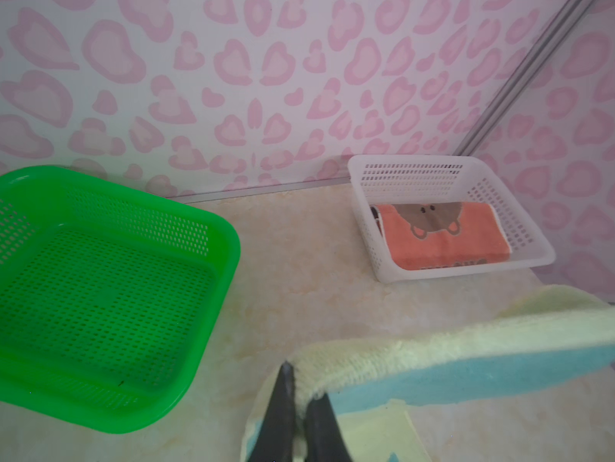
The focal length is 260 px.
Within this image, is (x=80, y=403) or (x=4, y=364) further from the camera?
(x=4, y=364)

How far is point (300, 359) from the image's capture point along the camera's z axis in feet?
0.285

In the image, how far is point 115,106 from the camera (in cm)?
38.0

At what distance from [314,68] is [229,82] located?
0.481ft

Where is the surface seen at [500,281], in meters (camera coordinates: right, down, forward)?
(0.413, 0.101, 0.573)

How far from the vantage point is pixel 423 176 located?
0.610m

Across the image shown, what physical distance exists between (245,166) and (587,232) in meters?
0.728

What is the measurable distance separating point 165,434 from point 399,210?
51.2 cm

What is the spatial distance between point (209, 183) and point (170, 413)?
0.387m

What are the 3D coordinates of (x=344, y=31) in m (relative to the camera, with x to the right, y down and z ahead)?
(0.059, -0.299, 0.417)

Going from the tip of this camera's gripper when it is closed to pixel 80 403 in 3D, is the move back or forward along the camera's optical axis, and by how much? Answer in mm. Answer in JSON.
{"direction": "forward", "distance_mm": 155}

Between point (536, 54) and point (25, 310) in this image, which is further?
point (536, 54)

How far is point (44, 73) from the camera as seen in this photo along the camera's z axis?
0.324 metres

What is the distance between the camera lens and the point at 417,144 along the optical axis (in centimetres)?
68.6

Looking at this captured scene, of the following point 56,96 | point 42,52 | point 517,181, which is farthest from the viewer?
point 517,181

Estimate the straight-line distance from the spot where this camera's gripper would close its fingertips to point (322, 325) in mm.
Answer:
359

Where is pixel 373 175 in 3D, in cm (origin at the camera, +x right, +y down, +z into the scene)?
(14.3, -11.3, 57.2)

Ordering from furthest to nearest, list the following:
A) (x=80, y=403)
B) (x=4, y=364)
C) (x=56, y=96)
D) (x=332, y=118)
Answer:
(x=332, y=118) > (x=56, y=96) > (x=4, y=364) > (x=80, y=403)

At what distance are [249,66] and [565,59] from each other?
637mm

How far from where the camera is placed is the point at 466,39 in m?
0.502

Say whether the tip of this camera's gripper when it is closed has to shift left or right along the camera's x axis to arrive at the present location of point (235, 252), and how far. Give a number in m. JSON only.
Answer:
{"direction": "left", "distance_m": 0.101}

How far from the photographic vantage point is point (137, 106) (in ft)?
1.288

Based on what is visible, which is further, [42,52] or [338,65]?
[338,65]

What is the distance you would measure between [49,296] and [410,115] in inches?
29.21

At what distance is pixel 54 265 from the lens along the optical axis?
39.3 cm

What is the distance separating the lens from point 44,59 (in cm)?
31.5

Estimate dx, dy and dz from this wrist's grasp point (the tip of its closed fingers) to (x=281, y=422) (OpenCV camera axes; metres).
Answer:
(-0.002, -0.004, -0.028)
